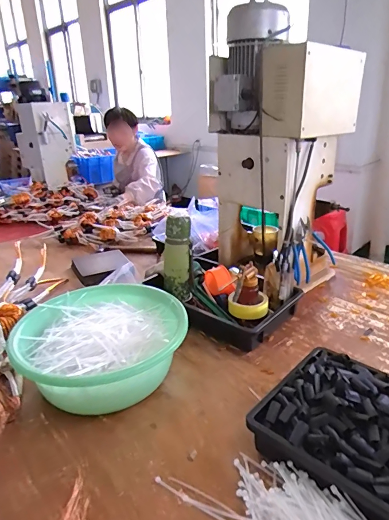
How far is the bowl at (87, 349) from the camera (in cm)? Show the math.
Edge pixels: (6, 341), (184, 340)
Real size ≈ 34.8 cm
Apparent size = √((184 - 6)² + (341 - 340)²) = 178 px
Focal length ≈ 370 px
Distance from the camera = focal length × real size / apparent size = 370 × 34.8 / 178 = 72.3 cm
